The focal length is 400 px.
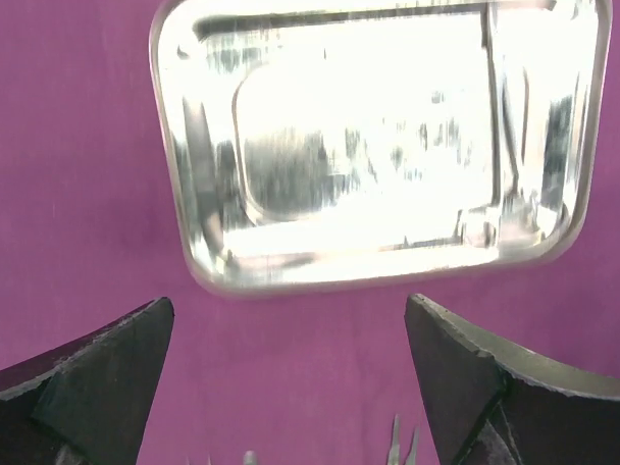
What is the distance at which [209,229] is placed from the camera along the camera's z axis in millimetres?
237

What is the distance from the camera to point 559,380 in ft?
0.229

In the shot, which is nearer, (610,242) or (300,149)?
(300,149)

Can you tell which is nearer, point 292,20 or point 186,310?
point 292,20

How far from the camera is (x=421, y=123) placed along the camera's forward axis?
23.1 centimetres

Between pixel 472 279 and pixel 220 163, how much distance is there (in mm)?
176

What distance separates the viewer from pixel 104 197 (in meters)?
0.226

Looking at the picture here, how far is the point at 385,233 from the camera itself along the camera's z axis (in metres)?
0.247

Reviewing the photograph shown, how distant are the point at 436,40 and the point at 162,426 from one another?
30.1 centimetres

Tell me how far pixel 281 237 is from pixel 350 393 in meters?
0.124

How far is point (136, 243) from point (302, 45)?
0.484ft

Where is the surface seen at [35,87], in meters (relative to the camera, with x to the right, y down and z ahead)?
(-0.144, -0.076, 0.208)

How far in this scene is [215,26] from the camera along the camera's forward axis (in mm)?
207

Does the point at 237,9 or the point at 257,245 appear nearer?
the point at 237,9

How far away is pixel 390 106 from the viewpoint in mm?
227

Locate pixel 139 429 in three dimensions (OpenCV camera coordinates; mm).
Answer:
(-51, 58, 116)

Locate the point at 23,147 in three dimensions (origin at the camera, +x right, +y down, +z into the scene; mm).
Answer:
(-156, -46, 215)

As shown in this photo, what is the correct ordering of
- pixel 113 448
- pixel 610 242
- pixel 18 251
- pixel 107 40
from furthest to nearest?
pixel 610 242
pixel 18 251
pixel 107 40
pixel 113 448

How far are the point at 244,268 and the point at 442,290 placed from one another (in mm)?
130

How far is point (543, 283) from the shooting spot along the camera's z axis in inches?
10.49

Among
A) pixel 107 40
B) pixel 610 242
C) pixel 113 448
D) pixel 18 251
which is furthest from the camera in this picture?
pixel 610 242

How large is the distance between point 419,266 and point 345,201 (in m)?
0.065

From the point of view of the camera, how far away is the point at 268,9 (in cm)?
20.7
